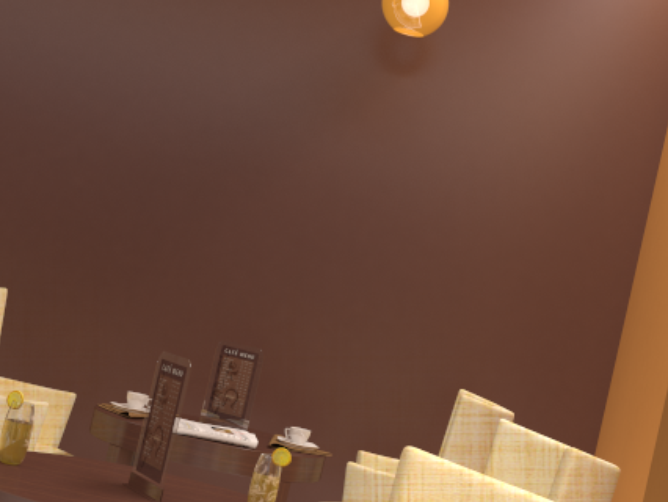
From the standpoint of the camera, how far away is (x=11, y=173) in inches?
261

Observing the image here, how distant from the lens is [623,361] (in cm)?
639

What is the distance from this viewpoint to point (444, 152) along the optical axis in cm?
673

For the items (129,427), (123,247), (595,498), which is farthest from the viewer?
(123,247)

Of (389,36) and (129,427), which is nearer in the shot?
(129,427)

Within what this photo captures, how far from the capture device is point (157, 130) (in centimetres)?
671

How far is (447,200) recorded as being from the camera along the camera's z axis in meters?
6.72

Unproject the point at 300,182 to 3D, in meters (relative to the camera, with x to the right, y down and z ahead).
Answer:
(-0.16, -0.33, 6.73)

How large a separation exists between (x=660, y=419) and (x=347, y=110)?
2392 millimetres

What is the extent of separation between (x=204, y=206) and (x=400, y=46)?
1.22 m

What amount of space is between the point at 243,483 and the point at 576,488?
3750mm

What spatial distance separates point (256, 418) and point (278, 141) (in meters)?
1.33

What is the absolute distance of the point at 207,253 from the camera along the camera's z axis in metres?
6.70

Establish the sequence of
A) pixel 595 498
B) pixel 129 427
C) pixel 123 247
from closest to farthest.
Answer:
pixel 595 498
pixel 129 427
pixel 123 247

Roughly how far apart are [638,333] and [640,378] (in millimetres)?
373

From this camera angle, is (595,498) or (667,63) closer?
(595,498)

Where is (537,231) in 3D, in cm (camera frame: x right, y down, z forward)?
(99, -10, 670)

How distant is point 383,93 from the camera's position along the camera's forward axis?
6.75 metres

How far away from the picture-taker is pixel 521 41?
675 cm

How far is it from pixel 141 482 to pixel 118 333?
3366 mm

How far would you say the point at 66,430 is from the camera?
21.8 feet

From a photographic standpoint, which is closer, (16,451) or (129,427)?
(16,451)

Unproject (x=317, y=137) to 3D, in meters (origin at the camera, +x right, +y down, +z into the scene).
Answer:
(-0.08, -0.55, 6.74)
